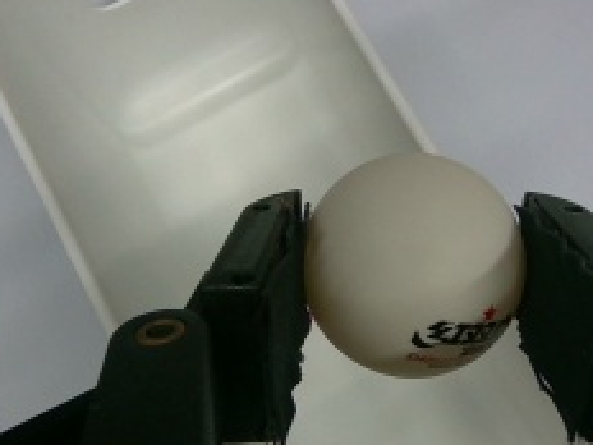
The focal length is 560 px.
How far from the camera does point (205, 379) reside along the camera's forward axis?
0.065 m

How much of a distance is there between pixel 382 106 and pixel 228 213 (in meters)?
0.081

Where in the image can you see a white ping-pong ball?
(412, 262)

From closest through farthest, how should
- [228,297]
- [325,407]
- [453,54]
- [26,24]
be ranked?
[228,297] < [26,24] < [325,407] < [453,54]

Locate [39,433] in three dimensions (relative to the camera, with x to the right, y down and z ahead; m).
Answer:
(-0.030, 0.025, 0.070)

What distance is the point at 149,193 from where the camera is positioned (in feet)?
0.813

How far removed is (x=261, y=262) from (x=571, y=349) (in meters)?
0.047

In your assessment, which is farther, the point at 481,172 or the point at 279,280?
the point at 481,172

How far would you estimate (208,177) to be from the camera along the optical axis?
0.247 metres

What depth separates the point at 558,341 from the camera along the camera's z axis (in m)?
0.082

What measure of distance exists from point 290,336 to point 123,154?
0.588 ft

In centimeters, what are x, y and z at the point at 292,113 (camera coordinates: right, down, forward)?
(-0.1, -4.8, 24.6)

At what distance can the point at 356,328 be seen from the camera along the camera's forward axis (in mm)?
92

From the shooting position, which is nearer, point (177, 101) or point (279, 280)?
point (279, 280)

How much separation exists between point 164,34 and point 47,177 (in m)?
0.100

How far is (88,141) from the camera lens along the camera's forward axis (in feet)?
0.725

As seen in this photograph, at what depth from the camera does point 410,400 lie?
0.707 feet

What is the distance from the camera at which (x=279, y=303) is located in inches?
3.28
